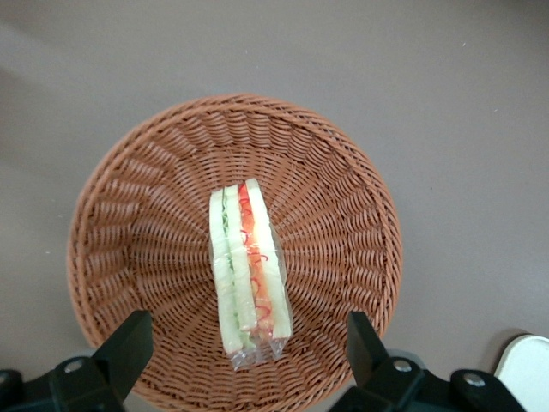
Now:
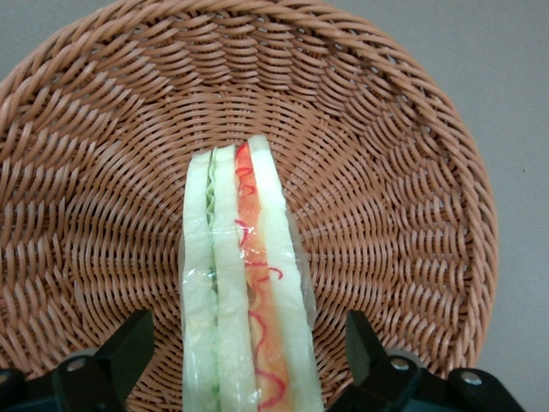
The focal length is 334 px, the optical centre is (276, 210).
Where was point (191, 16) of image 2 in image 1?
[209, 114]
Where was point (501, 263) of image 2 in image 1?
[422, 252]
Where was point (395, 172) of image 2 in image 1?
[341, 195]
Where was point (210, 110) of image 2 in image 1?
[220, 162]
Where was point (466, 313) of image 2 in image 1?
[385, 281]
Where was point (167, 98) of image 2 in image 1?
[193, 156]
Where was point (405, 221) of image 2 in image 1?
[350, 226]
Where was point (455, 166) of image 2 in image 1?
[370, 192]
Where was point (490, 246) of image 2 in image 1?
[396, 239]
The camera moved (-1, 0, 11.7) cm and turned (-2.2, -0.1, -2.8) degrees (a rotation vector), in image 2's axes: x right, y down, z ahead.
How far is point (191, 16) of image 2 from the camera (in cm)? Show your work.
Match in image 1: (209, 114)
Lens distortion: small
Without the rotation = (209, 114) rotated by (2.2, 0.1, 2.8) degrees = (214, 97)
Shift in y = 97 - 16 = 81 px
Pixels from centre = 97 - 210 = -113 px
Depth = (focal length · move down - pixels from centre · move ahead) / shift = (334 · 0 - (-113) · 11.7) / 81 = (0 - (-1322.1)) / 81 = 1322.1 / 81 = 16.3 cm
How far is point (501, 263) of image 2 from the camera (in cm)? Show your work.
Match in image 1: (422, 252)
Lens distortion: small
Without the rotation = (422, 252) rotated by (2.2, 0.1, 2.8) degrees = (420, 246)
Shift in x = 420 - 501 = -81 px
Pixels from centre = 420 - 276 = 144 px
Depth = (focal length · move right - pixels from centre · move ahead) / shift = (334 · (-1) - 144 · 11.7) / (-81) = (-334 - 1684.8) / (-81) = -2018.8 / (-81) = 24.9 cm
